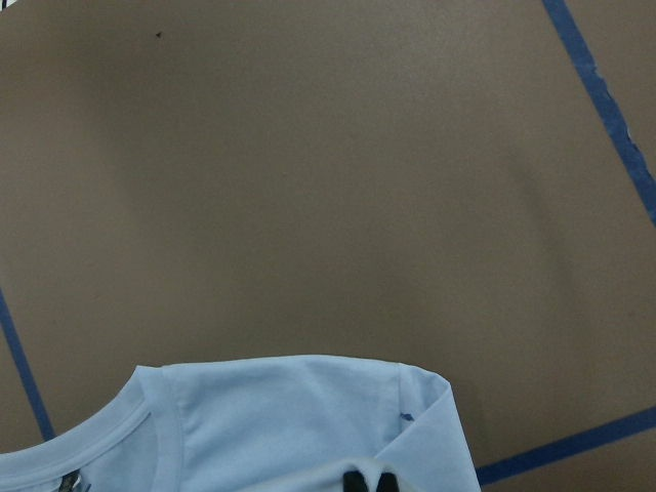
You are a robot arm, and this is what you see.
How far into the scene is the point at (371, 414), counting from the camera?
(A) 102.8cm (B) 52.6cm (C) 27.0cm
(C) 27.0cm
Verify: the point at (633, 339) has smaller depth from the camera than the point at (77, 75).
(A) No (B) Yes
(B) Yes
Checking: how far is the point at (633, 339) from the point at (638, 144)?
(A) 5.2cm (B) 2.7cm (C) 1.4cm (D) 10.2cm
(D) 10.2cm
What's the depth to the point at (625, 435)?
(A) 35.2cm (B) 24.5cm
(B) 24.5cm
